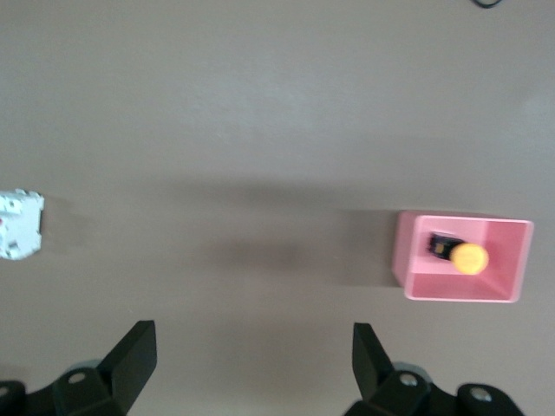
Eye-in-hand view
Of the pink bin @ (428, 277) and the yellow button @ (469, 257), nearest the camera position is the yellow button.
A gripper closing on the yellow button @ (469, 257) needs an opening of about 4.5 cm.
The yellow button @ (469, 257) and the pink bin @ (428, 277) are 8.6 cm apart.
